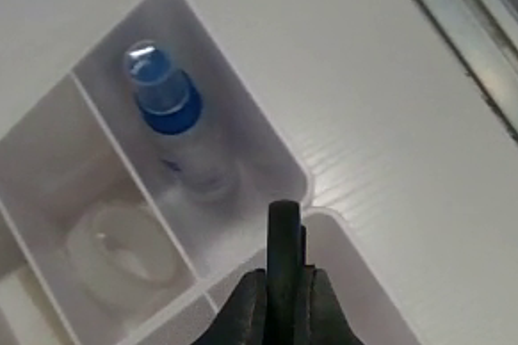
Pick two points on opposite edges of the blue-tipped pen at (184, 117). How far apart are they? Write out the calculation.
Physical size ~ 2.2 cm
Endpoints: (153, 134), (206, 107)
Size in pixels = sqrt((206 - 153)**2 + (134 - 107)**2) = 59 px
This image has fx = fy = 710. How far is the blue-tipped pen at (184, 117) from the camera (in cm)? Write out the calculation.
Distance from the camera = focal length * physical size / size in pixels = 710 * 2.2 / 59 = 26.5 cm
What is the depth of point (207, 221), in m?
0.36
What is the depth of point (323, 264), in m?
0.25
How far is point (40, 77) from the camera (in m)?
0.38
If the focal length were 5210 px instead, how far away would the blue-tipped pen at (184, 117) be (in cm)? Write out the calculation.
Distance from the camera = focal length * physical size / size in pixels = 5210 * 2.2 / 59 = 194.3 cm
